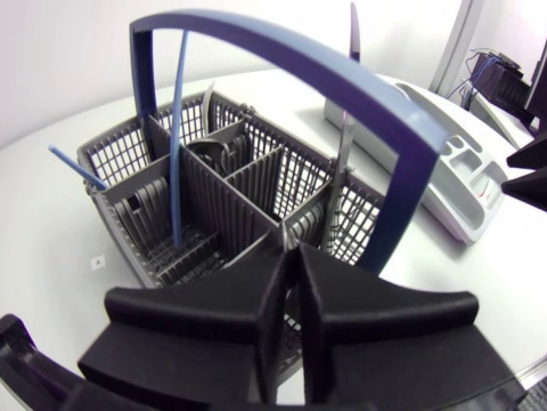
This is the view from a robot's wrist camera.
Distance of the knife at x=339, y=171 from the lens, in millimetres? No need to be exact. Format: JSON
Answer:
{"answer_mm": 171}
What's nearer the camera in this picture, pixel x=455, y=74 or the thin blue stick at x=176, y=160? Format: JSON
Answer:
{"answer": "thin blue stick at x=176, y=160"}
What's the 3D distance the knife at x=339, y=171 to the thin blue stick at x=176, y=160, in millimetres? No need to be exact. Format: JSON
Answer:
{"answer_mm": 118}
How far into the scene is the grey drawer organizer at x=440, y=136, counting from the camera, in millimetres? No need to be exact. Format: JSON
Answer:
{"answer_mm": 58}
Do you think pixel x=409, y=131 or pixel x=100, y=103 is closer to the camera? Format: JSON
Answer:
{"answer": "pixel x=409, y=131"}
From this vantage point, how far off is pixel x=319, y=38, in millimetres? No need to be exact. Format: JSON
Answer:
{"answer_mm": 609}
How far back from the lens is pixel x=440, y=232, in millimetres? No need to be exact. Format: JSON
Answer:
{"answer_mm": 302}
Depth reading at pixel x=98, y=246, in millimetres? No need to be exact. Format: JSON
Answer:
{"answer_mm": 241}
